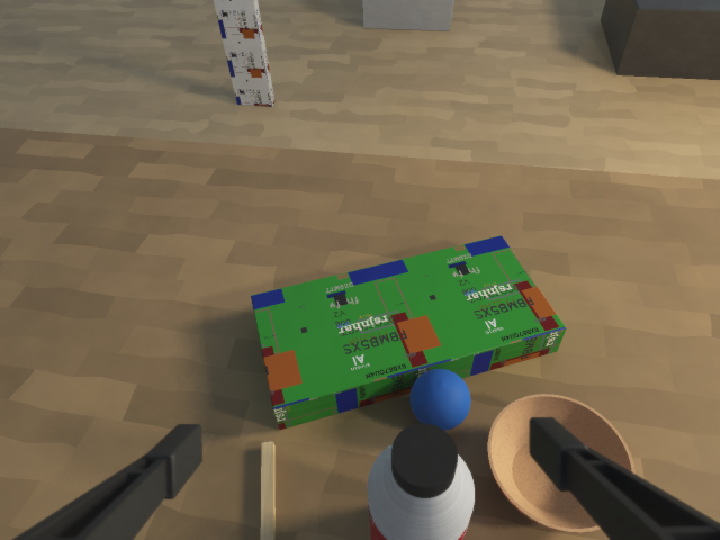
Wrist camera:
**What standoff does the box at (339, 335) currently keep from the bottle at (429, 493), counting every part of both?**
3 inches

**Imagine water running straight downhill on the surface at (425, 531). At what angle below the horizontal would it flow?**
61°

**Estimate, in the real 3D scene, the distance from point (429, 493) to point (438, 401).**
5 inches

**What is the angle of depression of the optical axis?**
47°

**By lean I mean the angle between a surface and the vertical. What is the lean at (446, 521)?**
28°

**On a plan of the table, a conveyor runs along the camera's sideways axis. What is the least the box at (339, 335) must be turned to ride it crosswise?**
76°

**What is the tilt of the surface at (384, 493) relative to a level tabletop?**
62°

